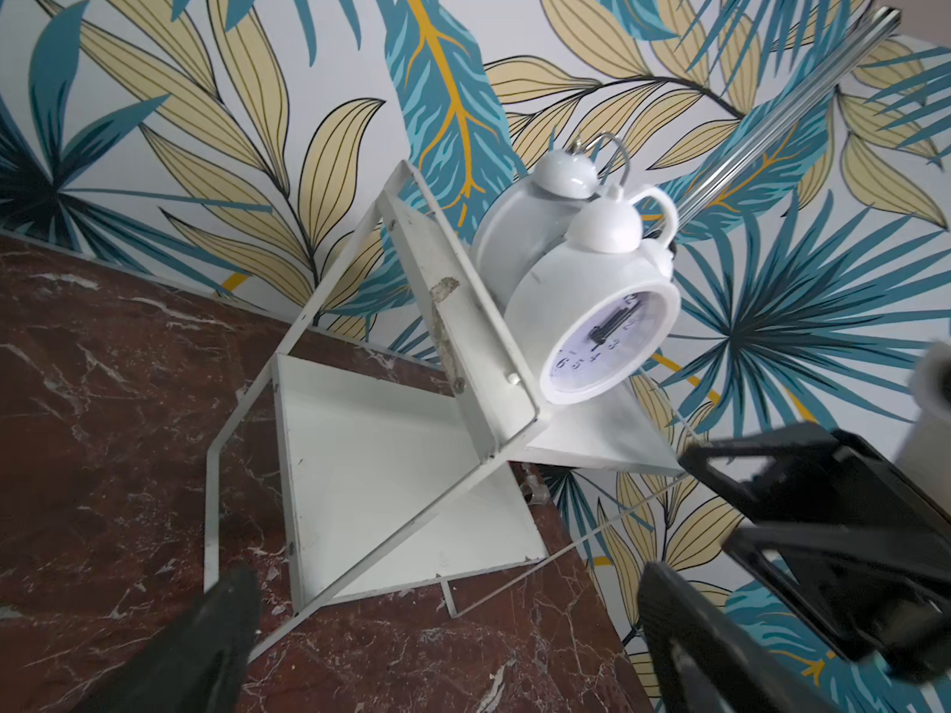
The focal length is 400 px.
For alignment with the white bell clock, what lateral step should the arm take?
That's 6.3cm to the right.

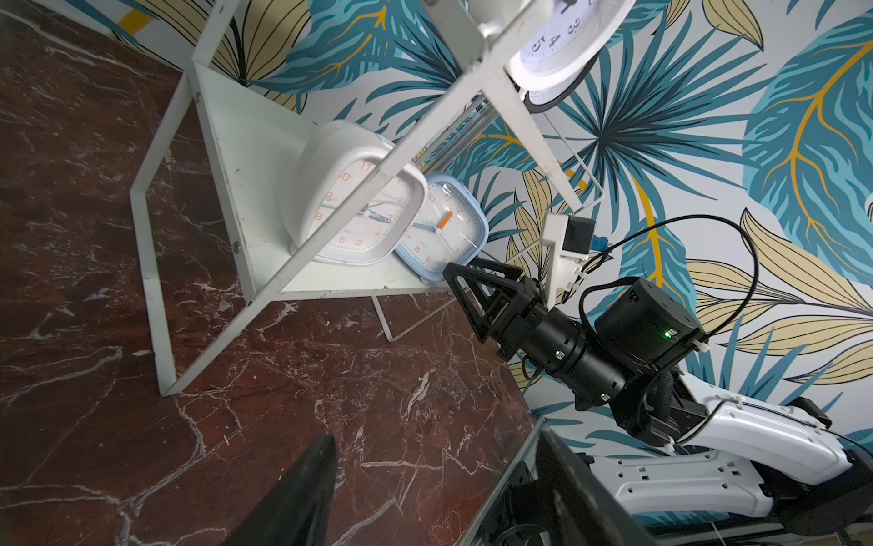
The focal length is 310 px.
For alignment with the clock seen at (x=447, y=234), what lateral step should the arm take?
That's 1.2cm to the right.

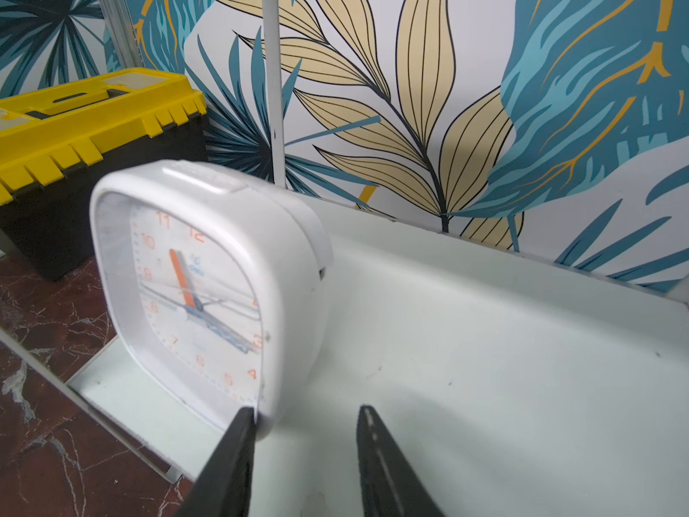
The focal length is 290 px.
For alignment with the clock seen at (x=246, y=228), what lateral step should the arm take?
That's 1.6cm to the left.

